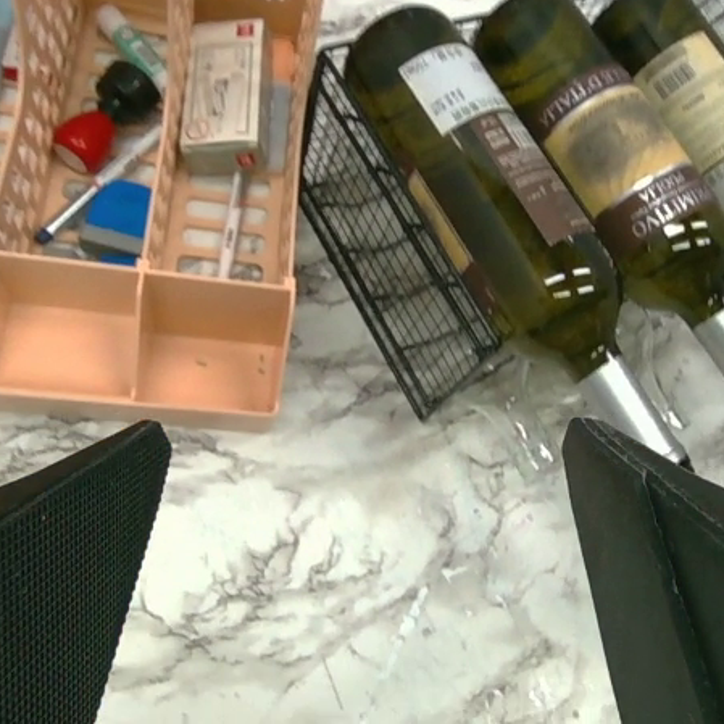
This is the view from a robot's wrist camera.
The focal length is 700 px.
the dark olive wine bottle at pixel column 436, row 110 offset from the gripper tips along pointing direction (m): 0.242
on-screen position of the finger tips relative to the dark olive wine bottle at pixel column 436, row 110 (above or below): below
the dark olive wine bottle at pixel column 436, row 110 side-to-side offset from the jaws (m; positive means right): 0.028
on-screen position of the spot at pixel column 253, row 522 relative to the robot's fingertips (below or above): below
